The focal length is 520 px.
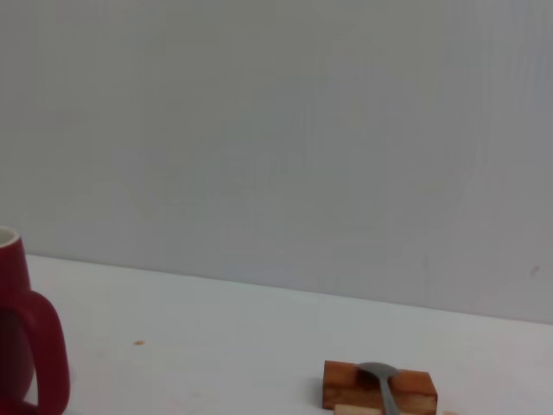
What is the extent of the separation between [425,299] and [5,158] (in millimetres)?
427

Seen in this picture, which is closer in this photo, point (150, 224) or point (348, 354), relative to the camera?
point (348, 354)

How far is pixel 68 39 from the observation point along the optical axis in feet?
1.59

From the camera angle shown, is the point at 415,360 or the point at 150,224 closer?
the point at 415,360

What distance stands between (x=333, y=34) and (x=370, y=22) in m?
0.03

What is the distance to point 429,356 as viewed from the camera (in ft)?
1.21

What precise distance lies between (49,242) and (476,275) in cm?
41.2

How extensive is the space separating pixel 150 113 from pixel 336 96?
0.560ft

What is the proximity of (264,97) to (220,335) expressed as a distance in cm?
20.7

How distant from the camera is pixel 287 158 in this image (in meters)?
0.47

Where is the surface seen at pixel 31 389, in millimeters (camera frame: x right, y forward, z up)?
(-126, 265, -91)

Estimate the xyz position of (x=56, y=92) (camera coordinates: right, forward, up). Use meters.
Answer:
(-0.213, 0.499, 0.109)

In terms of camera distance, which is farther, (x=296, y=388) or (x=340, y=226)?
(x=340, y=226)

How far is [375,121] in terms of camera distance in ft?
1.45

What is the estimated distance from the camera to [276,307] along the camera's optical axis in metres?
0.44

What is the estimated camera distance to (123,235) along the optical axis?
516mm

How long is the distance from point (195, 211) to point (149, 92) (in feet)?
0.38

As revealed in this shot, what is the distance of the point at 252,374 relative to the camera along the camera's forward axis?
0.32 metres

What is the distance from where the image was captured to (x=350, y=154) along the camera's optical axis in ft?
1.49

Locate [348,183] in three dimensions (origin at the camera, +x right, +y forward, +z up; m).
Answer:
(0.058, 0.459, 0.022)

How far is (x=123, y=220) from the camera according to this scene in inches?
20.18
